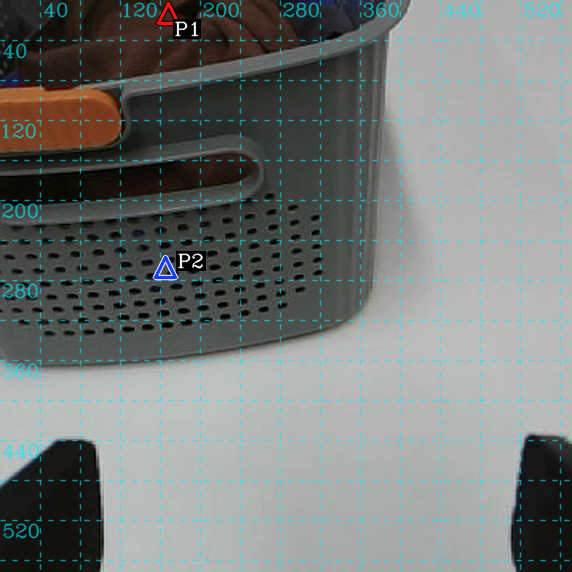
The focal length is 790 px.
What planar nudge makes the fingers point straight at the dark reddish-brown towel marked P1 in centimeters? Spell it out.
left eight centimetres, up six centimetres

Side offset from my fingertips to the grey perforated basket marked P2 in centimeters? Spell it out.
left six centimetres

